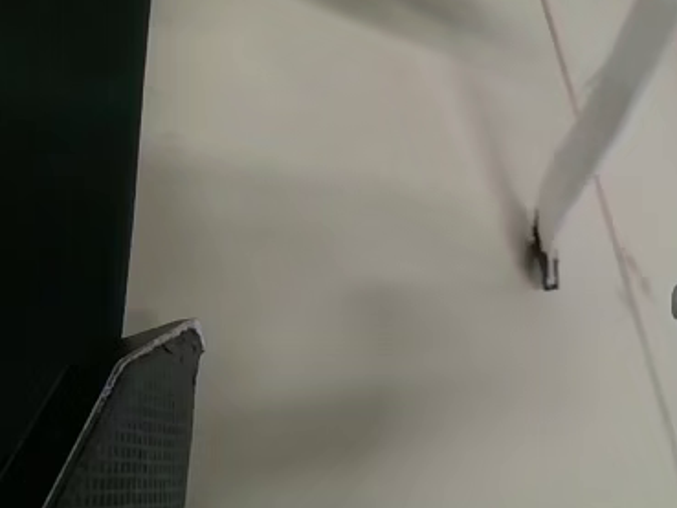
pixel column 540, row 37 observed depth: 27.5 centimetres
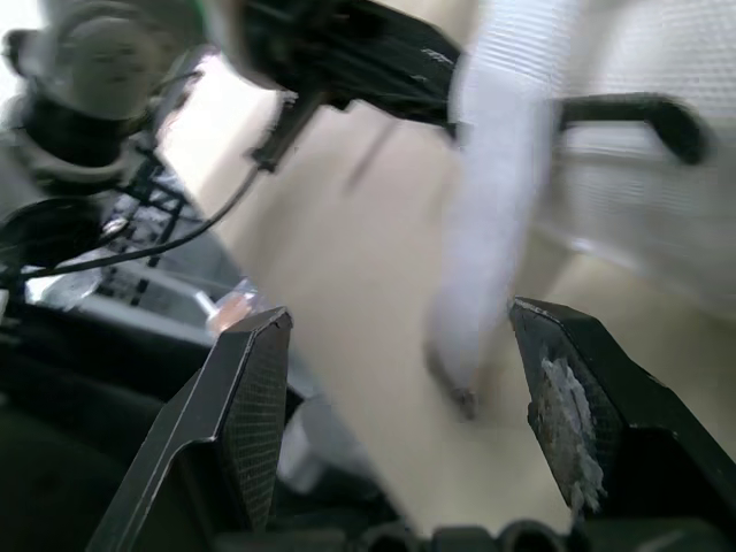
pixel column 304, row 60 observed depth: 16.8 centimetres
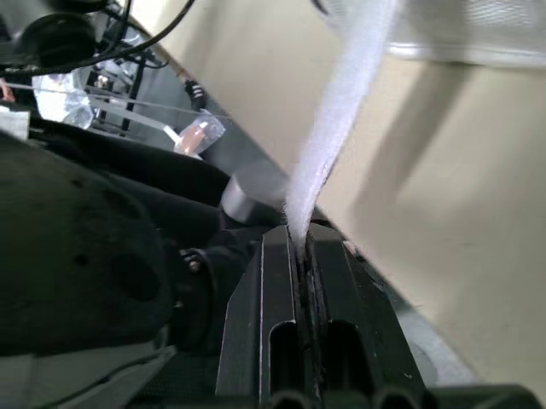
pixel column 280, row 44 observed depth: 19.3 centimetres
